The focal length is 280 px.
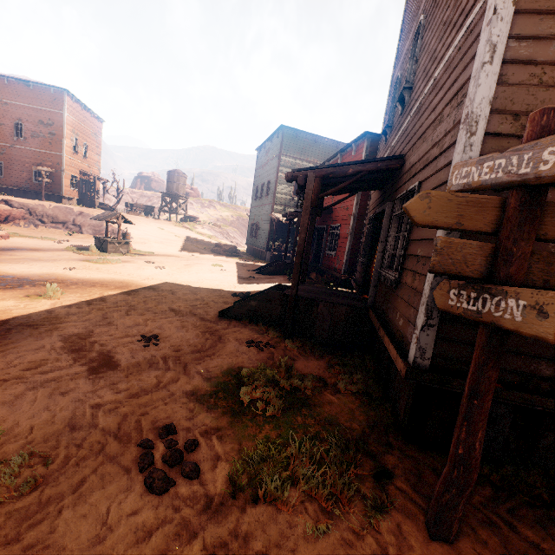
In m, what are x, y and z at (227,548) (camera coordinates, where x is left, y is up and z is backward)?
(0.36, -1.94, -1.99)

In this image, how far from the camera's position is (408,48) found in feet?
23.8

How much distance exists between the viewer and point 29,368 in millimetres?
3867

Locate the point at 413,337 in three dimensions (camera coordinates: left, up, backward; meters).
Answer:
(-1.59, -0.71, -3.25)

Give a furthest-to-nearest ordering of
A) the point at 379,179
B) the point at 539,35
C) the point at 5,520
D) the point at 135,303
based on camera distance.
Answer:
the point at 135,303 → the point at 379,179 → the point at 539,35 → the point at 5,520

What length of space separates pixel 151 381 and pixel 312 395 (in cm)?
233

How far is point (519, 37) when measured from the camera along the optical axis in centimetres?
262

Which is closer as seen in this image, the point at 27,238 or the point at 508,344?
the point at 508,344

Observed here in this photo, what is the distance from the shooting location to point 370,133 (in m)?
11.6

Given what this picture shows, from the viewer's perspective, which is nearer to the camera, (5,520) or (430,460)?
(5,520)

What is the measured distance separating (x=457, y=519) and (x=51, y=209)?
31.3 meters

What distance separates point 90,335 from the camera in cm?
514

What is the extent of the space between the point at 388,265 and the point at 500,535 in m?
4.06

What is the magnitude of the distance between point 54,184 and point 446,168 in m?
36.5

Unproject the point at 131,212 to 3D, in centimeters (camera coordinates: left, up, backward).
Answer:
(1823, 806, -3462)

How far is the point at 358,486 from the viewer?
8.51ft

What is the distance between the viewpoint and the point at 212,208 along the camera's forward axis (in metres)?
52.2

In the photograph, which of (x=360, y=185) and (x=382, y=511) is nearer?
(x=382, y=511)

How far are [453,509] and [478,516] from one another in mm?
620

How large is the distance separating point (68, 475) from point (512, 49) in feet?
18.5

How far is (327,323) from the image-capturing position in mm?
6301

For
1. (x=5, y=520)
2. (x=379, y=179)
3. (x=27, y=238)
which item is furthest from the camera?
(x=27, y=238)

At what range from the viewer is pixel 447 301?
2.38m
